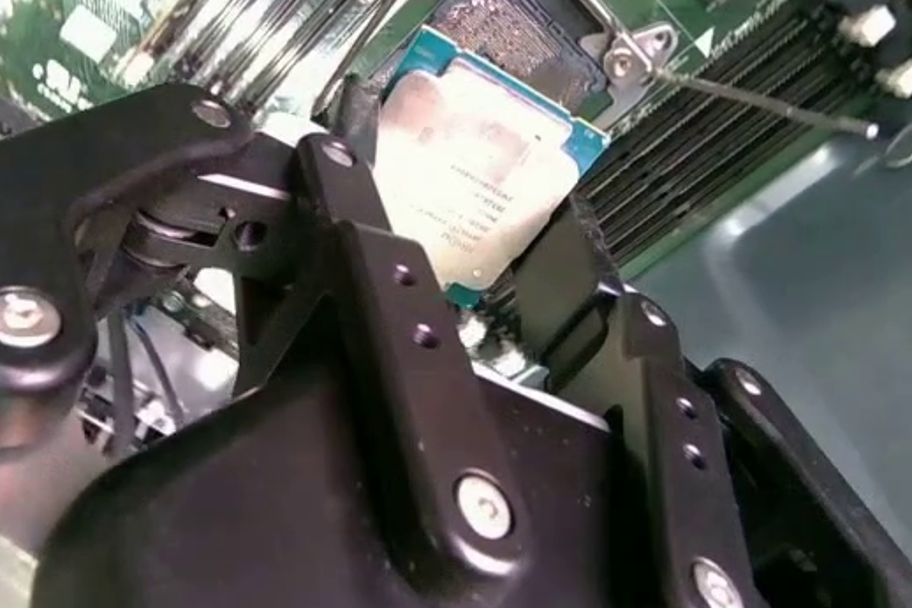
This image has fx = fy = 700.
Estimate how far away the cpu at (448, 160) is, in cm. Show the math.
Physical size ≈ 4.4 cm
Edge pixels: (379, 115), (546, 223)
Size in the image = √((546 − 379)² + (223 − 115)²) = 199 px
Distance = focal length × physical size / size in the image = 700 × 4.4 / 199 = 15.5 cm
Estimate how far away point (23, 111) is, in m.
0.22
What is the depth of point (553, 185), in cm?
14.9
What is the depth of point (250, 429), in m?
0.07
